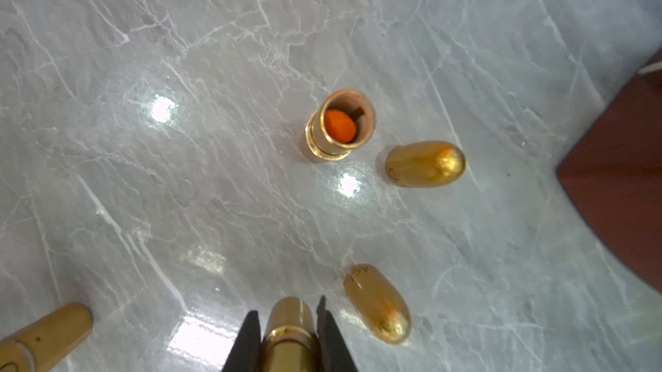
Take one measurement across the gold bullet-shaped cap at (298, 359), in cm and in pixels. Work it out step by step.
True span ≈ 1.5 cm
Opposite edges: (261, 359), (319, 359)
Span in the image = 319 - 261 = 58 px
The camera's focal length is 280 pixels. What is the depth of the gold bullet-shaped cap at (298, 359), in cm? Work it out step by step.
Distance = focal length * true span / span in the image = 280 * 1.5 / 58 = 7.2 cm
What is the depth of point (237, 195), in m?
0.14
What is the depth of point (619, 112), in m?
0.14
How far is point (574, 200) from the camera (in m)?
0.14
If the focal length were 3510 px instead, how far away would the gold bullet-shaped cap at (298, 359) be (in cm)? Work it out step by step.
Distance = focal length * true span / span in the image = 3510 * 1.5 / 58 = 90.8 cm
